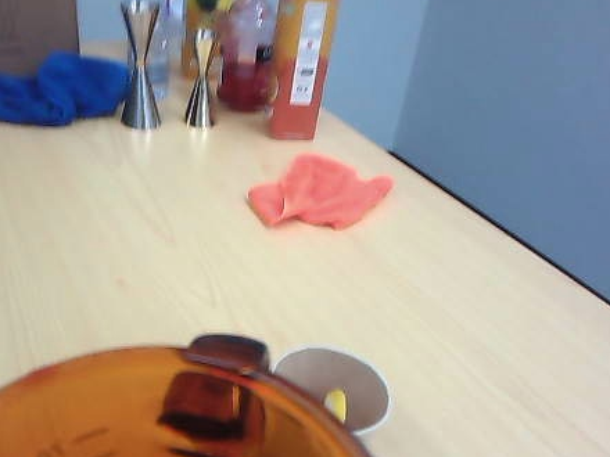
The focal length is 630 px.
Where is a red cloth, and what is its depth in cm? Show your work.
Position in the image: (320, 190)
Edges: (253, 187), (384, 195)
Size in the image = √((384 − 253)² + (195 − 187)²) = 131 px
True size ≈ 16.1 cm
Distance = focal length × true size ÷ size in the image = 630 × 16.1 ÷ 131 = 77.4 cm
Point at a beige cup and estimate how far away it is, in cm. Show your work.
Position in the image: (323, 370)
Edges: (297, 349), (386, 417)
Size in the image = √((386 − 297)² + (417 − 349)²) = 112 px
True size ≈ 7.1 cm
Distance = focal length × true size ÷ size in the image = 630 × 7.1 ÷ 112 = 39.9 cm
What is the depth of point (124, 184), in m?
0.776
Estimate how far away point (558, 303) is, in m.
0.635
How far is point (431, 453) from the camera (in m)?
0.469
